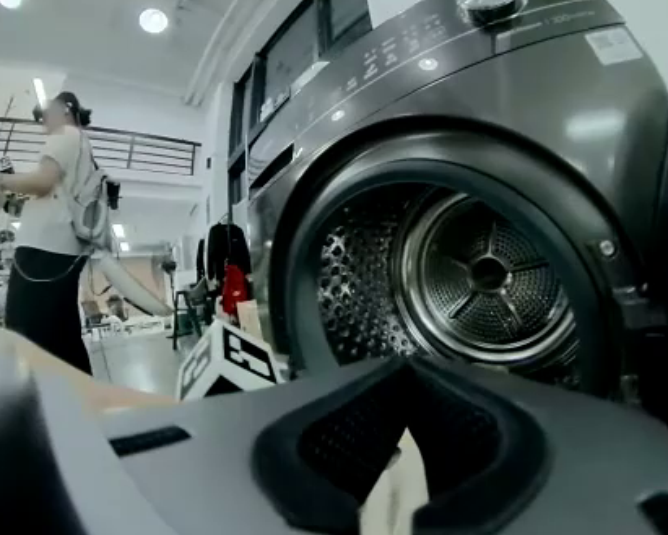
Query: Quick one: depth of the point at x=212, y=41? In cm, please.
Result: About 328.1 cm.
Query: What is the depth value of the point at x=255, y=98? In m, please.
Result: About 3.485 m.
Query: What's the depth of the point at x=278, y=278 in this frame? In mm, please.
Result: About 405 mm.
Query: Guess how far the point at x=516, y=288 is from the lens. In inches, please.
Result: About 20.0 in.
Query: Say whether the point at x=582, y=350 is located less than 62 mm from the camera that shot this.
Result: No.
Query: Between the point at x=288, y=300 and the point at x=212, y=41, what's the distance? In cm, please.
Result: About 533.9 cm.
